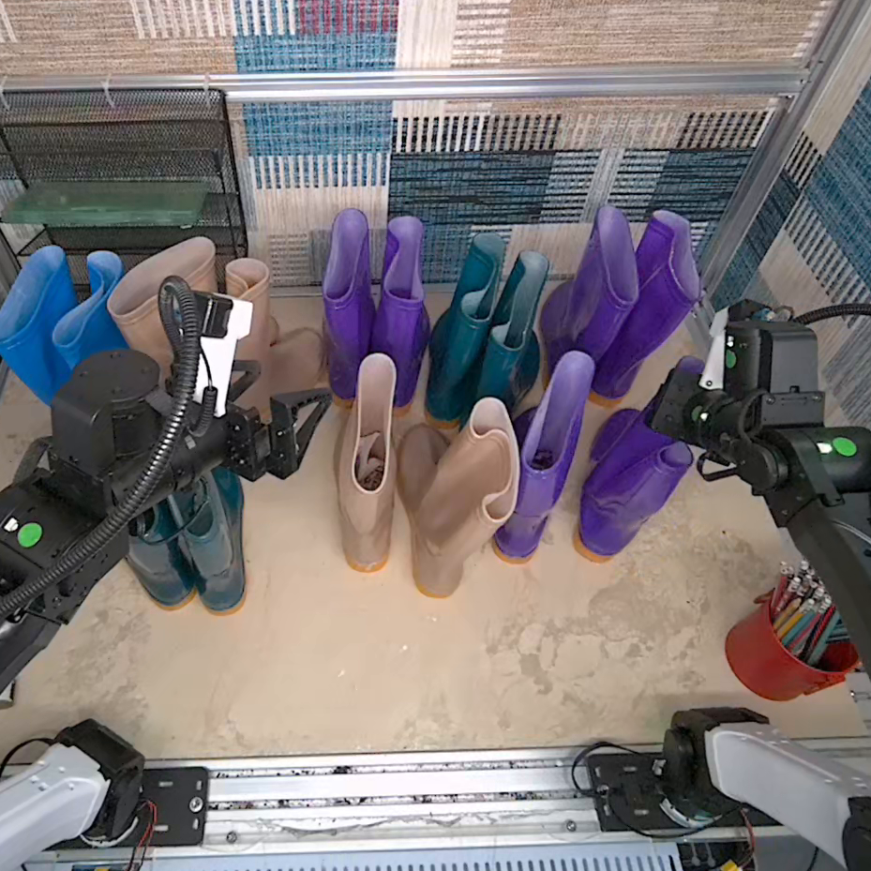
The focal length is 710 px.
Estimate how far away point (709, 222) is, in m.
1.176
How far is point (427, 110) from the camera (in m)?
1.015
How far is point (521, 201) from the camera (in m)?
1.148
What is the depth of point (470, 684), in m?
0.840
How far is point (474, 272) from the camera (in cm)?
91.8
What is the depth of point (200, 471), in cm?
54.4
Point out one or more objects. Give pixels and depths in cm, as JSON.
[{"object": "blue rain boot standing", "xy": [36, 304], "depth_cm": 84.2}, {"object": "teal boot at back", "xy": [457, 337], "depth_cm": 86.5}]
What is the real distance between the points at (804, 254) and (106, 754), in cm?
107.7
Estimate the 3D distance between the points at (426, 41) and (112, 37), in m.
0.405
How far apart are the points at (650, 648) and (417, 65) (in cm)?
79.8
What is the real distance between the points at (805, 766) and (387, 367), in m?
0.492
